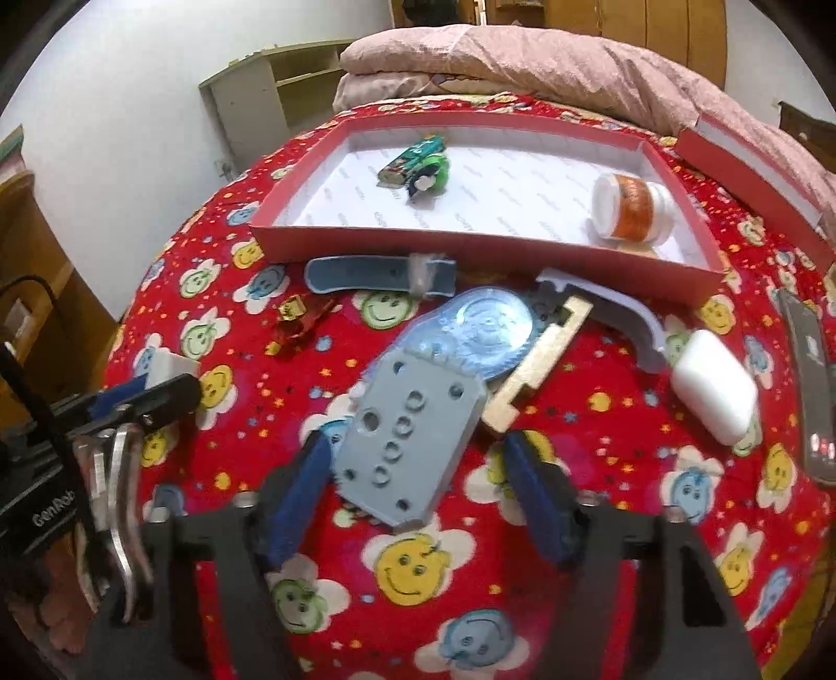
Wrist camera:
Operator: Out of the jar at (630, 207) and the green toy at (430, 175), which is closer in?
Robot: the jar
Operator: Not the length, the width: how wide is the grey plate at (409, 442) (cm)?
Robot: about 4.4 centimeters
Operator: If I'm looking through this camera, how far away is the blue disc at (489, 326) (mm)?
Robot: about 135 millimeters
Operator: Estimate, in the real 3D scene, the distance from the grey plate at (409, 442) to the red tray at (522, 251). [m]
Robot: about 0.096 meters
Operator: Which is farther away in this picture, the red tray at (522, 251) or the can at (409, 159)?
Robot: the can
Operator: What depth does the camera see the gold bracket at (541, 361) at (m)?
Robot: about 0.124 meters
